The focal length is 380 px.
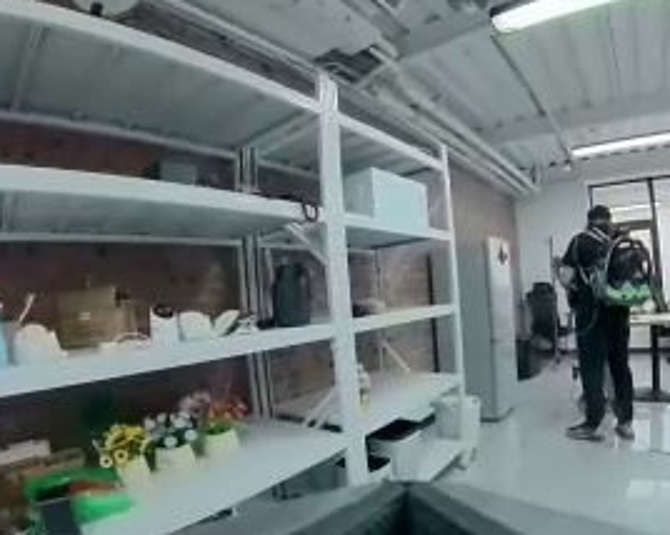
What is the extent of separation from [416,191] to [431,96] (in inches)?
69.18

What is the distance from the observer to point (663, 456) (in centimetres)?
151.5

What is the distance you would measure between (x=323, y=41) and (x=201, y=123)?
94.1 cm

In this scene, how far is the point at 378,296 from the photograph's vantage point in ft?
8.171

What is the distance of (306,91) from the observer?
227.4 centimetres

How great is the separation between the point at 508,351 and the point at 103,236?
2.870m

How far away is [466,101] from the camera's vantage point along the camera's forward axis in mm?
3268

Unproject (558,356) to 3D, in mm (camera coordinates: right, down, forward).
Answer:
(3020, 1181, 4467)

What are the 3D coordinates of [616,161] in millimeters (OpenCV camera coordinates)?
(3785, -1578, 4288)

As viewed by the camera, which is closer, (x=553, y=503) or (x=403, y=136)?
(x=553, y=503)

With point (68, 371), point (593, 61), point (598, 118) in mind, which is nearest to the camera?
point (68, 371)

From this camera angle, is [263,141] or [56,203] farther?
[263,141]

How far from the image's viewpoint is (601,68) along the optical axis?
2479mm

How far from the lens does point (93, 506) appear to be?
0.773 metres

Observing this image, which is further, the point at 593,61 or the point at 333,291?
the point at 593,61

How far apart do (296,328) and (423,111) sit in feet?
7.515

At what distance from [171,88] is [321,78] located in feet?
1.784

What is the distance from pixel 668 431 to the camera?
5.852ft

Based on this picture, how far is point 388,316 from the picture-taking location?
61.71 inches

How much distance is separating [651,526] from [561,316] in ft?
13.407

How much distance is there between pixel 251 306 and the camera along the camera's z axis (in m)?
1.737

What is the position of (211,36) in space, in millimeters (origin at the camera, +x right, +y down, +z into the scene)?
(-658, -1186, 1820)

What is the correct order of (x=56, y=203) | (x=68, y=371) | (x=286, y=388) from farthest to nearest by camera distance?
(x=286, y=388)
(x=56, y=203)
(x=68, y=371)
